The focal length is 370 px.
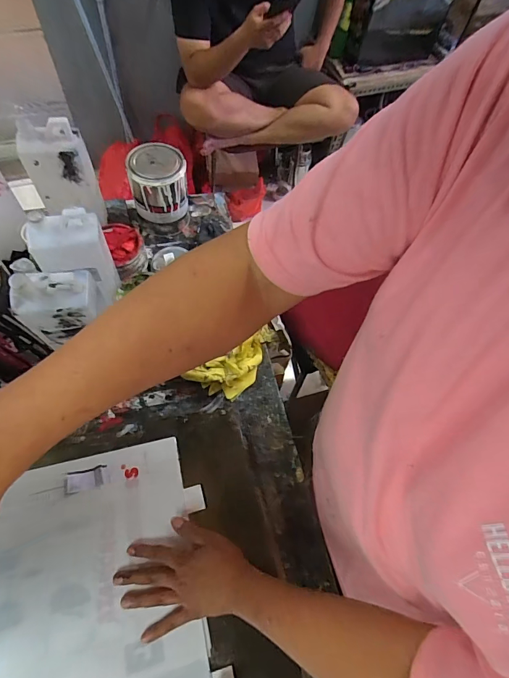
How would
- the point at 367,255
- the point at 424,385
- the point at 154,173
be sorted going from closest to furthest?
the point at 424,385
the point at 367,255
the point at 154,173

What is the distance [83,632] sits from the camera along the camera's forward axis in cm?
49.2

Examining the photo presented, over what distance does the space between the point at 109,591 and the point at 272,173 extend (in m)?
2.254

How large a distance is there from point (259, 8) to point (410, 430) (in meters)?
1.265

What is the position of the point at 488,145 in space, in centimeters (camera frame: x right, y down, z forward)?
(13.0, -10.8, 20.8)

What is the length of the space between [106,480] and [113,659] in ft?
0.730

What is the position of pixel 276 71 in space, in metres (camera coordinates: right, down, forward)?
(0.086, -1.045, 1.461)

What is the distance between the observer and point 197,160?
78.36 inches

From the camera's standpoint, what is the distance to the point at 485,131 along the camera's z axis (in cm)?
20.8

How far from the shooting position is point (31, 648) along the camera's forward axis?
0.481 metres

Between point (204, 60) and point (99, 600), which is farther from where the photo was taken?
point (204, 60)

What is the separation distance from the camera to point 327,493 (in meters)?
0.539

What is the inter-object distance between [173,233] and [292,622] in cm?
70.5

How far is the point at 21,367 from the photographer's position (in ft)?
1.976

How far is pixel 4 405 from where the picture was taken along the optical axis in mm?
230

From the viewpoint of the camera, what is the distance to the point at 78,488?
56.4cm

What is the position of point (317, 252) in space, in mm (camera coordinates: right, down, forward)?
(48, -66, 286)

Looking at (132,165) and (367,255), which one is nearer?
(367,255)

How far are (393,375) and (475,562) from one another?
0.407 feet

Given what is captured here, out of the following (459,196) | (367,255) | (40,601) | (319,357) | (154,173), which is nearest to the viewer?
(459,196)

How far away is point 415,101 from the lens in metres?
0.234

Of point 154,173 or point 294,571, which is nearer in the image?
point 294,571

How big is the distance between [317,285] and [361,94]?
1907 millimetres
